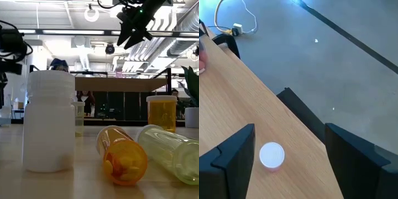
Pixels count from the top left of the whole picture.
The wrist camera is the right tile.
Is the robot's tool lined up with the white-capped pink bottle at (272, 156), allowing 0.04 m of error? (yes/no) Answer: no
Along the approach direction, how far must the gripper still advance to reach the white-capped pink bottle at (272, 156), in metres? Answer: 0.057
